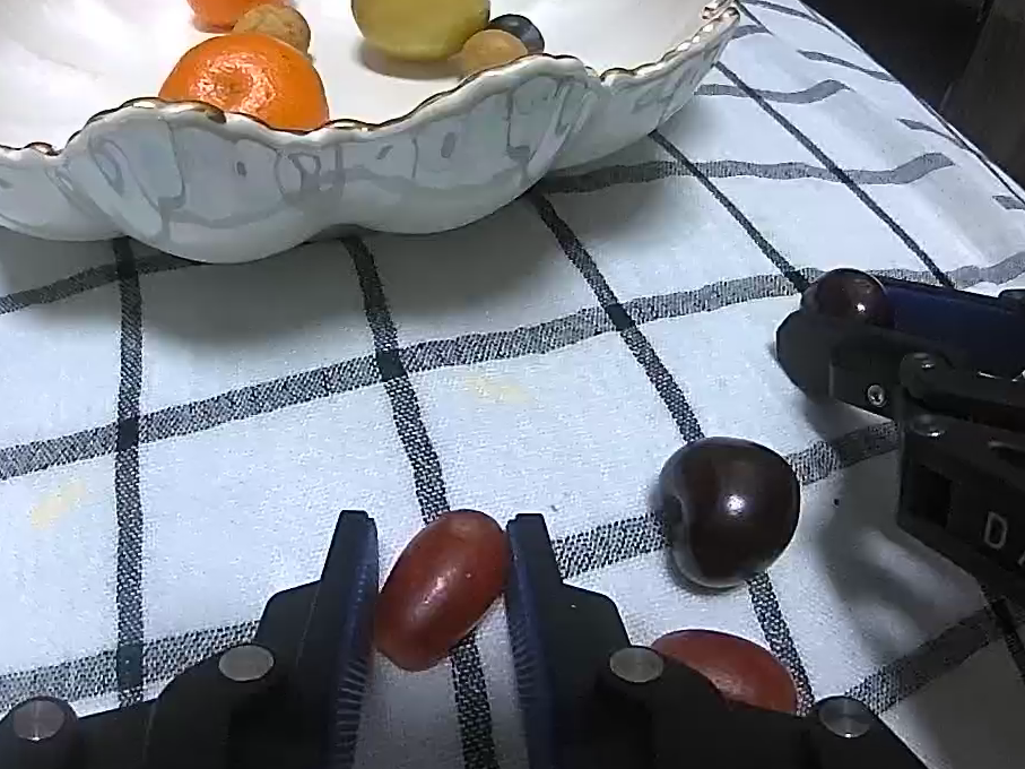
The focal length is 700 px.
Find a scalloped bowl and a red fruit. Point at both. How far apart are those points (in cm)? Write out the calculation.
Scalloped bowl: pixel (267, 179), depth: about 11.6 cm
Red fruit: pixel (441, 586), depth: about 11.1 cm
Difference in the image plane: about 7.5 cm
Depth difference = 11.6 - 11.1 = 0.5 cm
Distance = sqrt(difference in the image plane^2 + depth difference^2) = sqrt(7.5^2 + 0.5^2) = 7.5 cm
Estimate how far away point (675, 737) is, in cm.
6.4
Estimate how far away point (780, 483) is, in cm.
11.5
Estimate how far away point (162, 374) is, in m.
0.153
